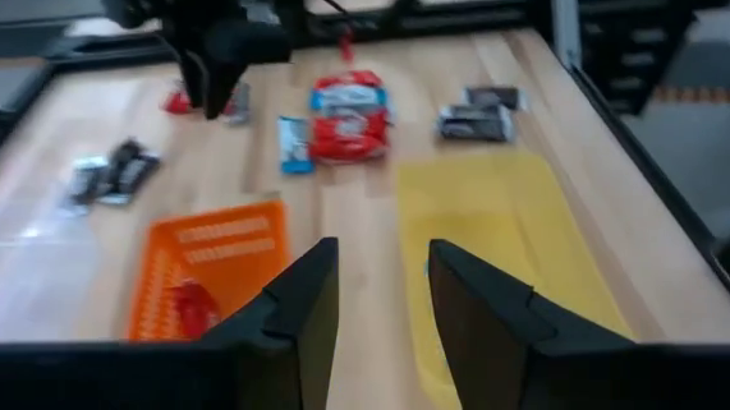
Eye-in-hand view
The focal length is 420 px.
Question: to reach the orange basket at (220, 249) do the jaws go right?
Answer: no

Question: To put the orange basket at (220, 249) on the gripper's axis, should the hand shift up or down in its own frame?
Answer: down

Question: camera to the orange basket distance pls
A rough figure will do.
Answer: approximately 364 millimeters

